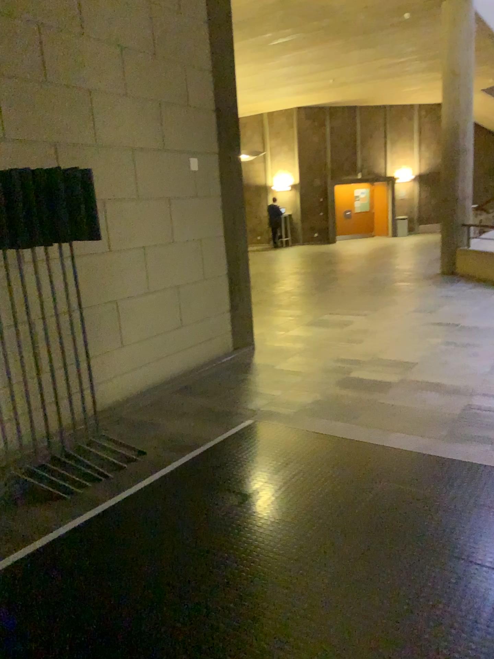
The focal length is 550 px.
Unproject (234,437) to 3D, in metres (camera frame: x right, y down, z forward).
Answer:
(-0.08, 0.77, 3.63)

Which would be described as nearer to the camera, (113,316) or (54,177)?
(54,177)

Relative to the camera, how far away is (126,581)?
2148 millimetres

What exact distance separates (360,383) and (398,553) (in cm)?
236

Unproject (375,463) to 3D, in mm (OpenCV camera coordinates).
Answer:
(743, 807, 3123)

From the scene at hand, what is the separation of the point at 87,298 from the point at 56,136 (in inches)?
46.8

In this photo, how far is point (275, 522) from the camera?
254 centimetres

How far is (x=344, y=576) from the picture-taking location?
213 cm

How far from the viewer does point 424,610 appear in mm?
1933

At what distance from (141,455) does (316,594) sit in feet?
5.79

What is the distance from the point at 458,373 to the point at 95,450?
3015 mm

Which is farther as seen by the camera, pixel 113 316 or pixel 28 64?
pixel 113 316

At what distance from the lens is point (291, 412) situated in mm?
4066

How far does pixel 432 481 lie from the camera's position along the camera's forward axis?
113 inches

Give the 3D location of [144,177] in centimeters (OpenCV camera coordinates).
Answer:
(-87, -124, 468)

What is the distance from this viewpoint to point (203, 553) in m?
2.32

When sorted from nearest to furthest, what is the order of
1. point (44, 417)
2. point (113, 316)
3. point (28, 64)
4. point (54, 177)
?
point (54, 177)
point (44, 417)
point (28, 64)
point (113, 316)

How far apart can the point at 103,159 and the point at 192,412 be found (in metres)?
2.08

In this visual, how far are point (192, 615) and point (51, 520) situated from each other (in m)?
1.19

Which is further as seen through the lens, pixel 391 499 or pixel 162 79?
pixel 162 79

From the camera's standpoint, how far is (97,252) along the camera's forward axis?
168 inches

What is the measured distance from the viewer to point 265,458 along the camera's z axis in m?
3.26

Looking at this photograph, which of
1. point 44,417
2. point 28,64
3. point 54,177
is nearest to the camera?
point 54,177
